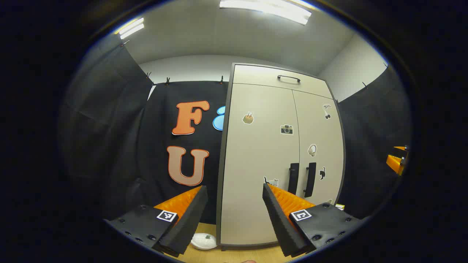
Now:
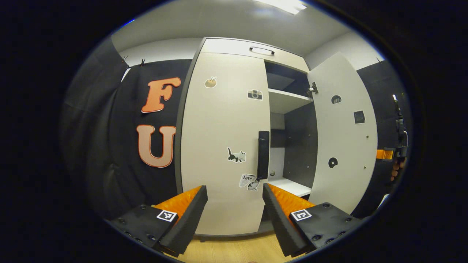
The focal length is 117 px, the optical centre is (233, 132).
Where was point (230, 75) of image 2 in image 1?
[264, 109]
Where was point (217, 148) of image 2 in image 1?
[254, 177]
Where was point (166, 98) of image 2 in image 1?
[196, 122]
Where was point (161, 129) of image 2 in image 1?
[192, 152]
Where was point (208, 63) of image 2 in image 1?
[243, 95]
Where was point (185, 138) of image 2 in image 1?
[228, 168]
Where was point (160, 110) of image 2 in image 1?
[191, 134]
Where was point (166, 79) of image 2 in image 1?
[195, 101]
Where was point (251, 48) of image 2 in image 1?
[278, 77]
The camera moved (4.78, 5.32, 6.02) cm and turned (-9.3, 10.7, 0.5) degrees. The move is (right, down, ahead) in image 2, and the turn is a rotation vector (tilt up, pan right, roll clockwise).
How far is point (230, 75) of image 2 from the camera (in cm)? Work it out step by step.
Same point in image 1: (264, 109)
Lens distortion: too large to triangulate
Depth ≈ 34.7 cm
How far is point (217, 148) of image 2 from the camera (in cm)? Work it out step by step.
Same point in image 1: (254, 177)
Lens distortion: too large to triangulate
Depth ≈ 30.9 cm
